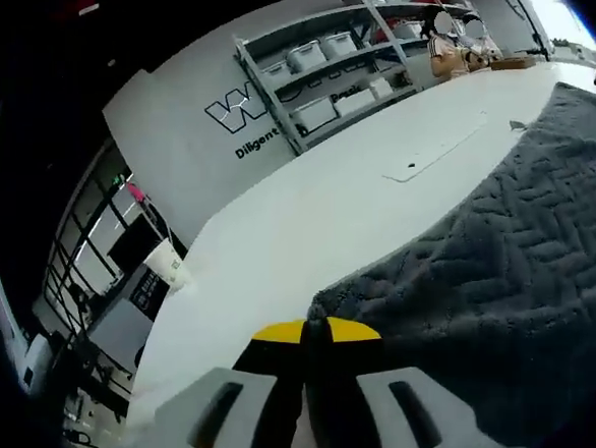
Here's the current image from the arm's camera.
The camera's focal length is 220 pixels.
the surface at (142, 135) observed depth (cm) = 185.8
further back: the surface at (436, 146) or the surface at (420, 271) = surface at (436, 146)
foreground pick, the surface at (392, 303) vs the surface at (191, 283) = surface at (392, 303)
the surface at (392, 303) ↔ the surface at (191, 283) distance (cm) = 34.7
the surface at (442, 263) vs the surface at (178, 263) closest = surface at (442, 263)
